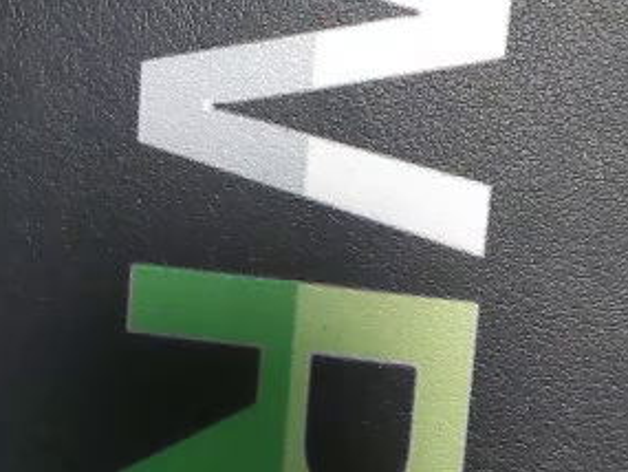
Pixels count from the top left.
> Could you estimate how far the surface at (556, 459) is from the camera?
4.2 inches.
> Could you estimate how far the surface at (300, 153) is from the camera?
4.1 inches.
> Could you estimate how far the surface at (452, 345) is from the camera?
4.2 inches.
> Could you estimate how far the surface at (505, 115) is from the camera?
3.9 inches.
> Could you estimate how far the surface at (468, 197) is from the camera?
4.0 inches.
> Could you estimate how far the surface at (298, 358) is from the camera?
4.3 inches.
